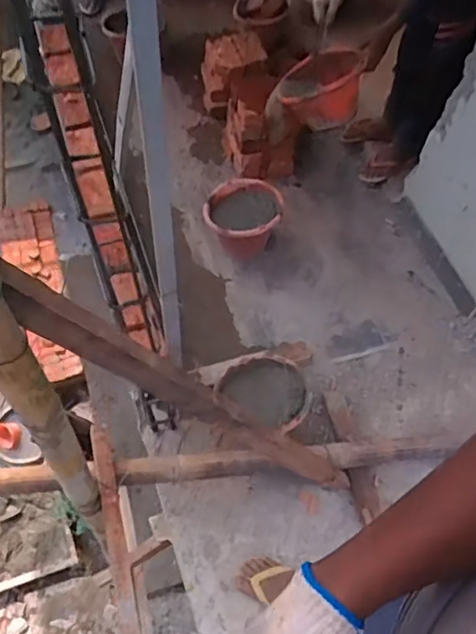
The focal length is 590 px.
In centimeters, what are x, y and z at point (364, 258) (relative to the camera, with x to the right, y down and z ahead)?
(40.0, -18.2, 191.1)

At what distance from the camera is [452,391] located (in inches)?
66.23

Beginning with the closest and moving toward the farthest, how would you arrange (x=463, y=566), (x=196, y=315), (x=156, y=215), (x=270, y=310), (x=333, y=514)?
(x=463, y=566)
(x=156, y=215)
(x=333, y=514)
(x=196, y=315)
(x=270, y=310)

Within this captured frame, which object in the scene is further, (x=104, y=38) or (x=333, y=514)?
(x=104, y=38)

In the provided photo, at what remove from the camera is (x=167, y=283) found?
1333mm

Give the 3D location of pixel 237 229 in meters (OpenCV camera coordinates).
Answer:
(-0.004, -0.260, 1.796)

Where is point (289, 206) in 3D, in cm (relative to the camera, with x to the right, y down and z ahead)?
(17.4, -37.3, 204.3)

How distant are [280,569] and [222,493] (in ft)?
0.777

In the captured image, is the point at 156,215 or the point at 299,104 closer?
the point at 156,215

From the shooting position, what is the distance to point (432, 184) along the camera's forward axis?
1.726 metres

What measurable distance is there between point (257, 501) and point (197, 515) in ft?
0.513

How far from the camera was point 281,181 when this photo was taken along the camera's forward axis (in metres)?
2.096

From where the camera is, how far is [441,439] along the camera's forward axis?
1.492 meters

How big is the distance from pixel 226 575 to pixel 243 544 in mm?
89

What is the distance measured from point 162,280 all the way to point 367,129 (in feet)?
3.682

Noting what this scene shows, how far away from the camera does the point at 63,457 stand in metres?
0.995

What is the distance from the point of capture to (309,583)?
40.6 centimetres

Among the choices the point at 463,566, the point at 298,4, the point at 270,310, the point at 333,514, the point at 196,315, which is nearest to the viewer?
the point at 463,566

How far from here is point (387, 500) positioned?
151.0cm

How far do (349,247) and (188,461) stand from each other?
0.940 metres

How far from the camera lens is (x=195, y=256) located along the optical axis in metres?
1.893

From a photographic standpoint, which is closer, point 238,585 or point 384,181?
point 238,585

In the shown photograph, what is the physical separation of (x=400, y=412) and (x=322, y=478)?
1.280ft
